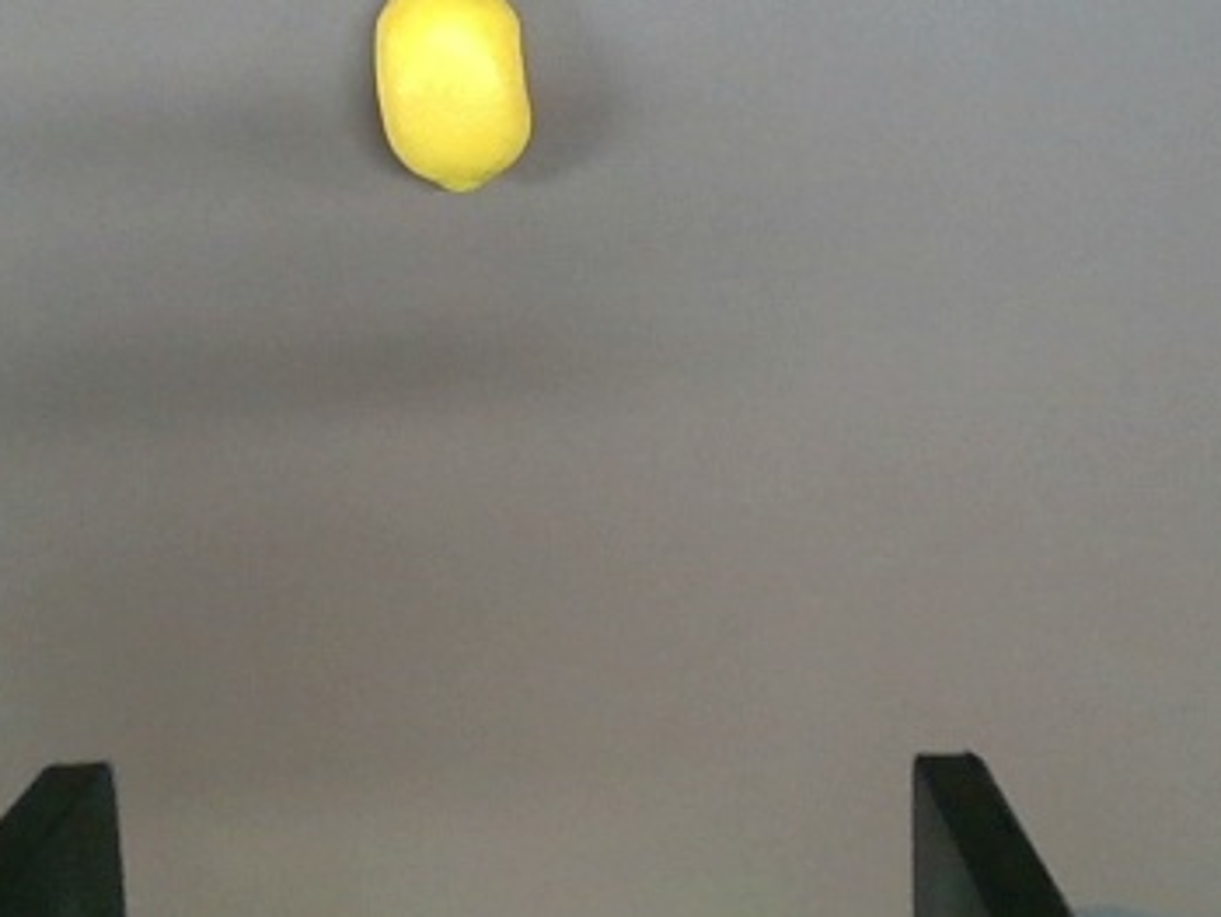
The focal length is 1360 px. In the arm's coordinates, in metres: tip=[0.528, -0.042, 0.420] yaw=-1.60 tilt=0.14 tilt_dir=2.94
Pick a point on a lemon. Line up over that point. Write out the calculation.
Lemon: at (448, 33)
Spot straight below the gripper: (595, 177)
Gap right in the picture ≈ -0.052 m
Gap up in the picture ≈ 0.065 m
Picture right, in the arm's axes = (cos(yaw), sin(yaw)) = (cos(-1.60), sin(-1.60)) = (-0.029, -1.000)
Picture up, in the arm's axes = (-sin(yaw), cos(yaw)) = (1.000, -0.029)
Move = gap right × picture right + gap up × picture up = -0.052 × (-0.029, -1.000) + 0.065 × (1.000, -0.029) = (0.067, 0.050) m
Goal = tip + move = (0.528, -0.042) + (0.067, 0.050) = (0.595, 0.008) m
Distance to move = √(0.067² + 0.050²) = 0.084 m
Lined up already (within 0.02 m)? 0.084 ≥ 0.02, so no
